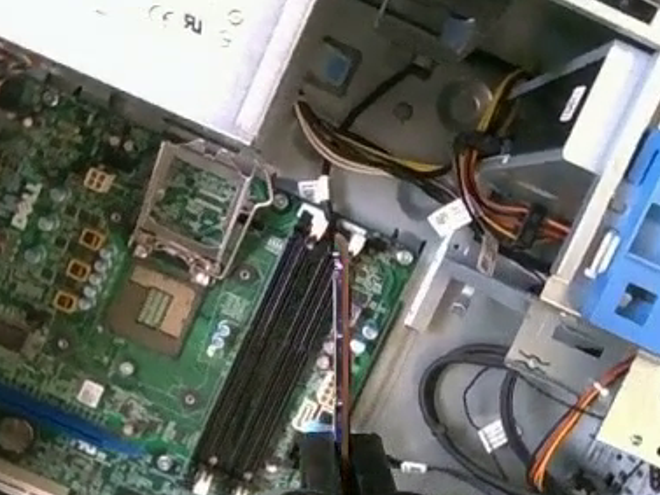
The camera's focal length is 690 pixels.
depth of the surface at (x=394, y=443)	39.4 cm
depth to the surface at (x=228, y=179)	34.1 cm
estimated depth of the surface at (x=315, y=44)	36.6 cm
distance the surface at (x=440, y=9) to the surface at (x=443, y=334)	20.9 cm
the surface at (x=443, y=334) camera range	39.0 cm
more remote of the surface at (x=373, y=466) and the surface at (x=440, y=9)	the surface at (x=440, y=9)
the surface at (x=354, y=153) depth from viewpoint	36.3 cm
